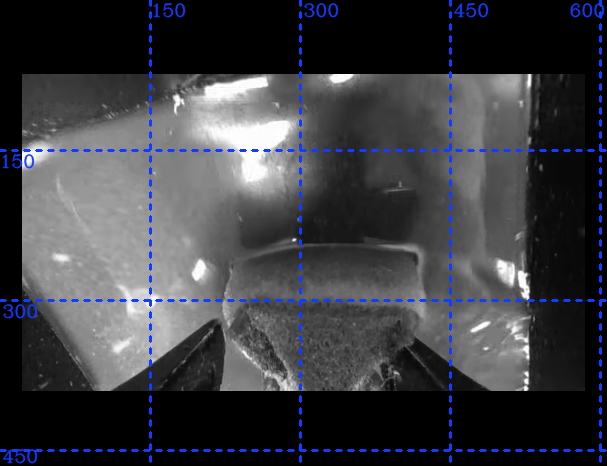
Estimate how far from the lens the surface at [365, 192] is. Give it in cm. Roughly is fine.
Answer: 8 centimetres.
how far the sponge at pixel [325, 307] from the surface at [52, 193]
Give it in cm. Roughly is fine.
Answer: 9 centimetres.
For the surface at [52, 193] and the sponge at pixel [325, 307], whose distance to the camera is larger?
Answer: The surface at [52, 193].
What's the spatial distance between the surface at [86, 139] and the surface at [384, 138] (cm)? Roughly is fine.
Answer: 9 centimetres.
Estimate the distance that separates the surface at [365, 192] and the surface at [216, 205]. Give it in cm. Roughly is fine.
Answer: 5 centimetres.
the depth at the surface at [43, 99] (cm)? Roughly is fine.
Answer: 8 centimetres.
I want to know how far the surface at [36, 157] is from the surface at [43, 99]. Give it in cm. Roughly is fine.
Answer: 2 centimetres.
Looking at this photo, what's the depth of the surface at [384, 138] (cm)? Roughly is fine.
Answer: 8 centimetres.
